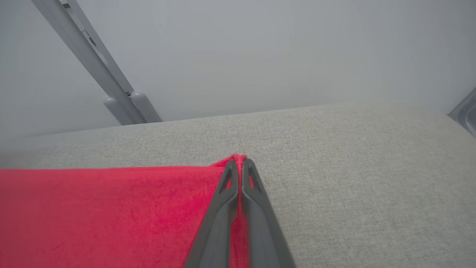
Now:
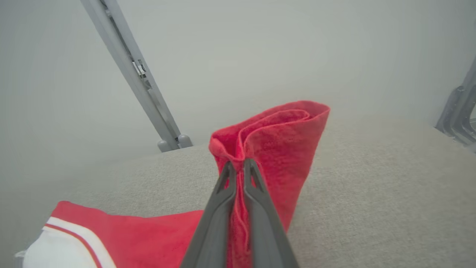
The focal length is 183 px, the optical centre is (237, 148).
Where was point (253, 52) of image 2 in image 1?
out of view
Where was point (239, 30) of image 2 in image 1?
out of view
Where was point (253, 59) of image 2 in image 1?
out of view
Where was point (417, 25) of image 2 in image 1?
out of view
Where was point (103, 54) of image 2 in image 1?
out of view
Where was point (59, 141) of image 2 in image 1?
out of view
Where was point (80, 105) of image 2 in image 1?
out of view
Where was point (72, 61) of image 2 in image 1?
out of view
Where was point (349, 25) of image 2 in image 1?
out of view
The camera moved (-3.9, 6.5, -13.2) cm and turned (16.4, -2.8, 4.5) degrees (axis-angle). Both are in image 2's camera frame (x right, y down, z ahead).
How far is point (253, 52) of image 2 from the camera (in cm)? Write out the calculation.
Same point in image 1: out of view, so can't triangulate
Depth by eye ≈ 48.9 cm
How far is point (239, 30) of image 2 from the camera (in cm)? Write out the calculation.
Same point in image 1: out of view, so can't triangulate
Depth by eye ≈ 45.8 cm
